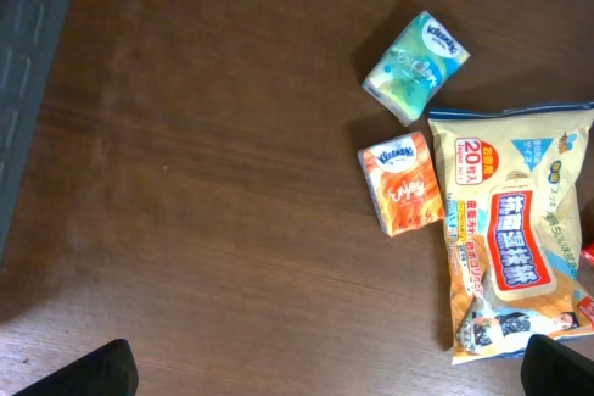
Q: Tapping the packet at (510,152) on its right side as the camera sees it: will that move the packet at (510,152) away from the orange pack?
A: No.
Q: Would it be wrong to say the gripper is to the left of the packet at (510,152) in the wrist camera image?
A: No.
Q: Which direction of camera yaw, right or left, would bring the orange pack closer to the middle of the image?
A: Right.
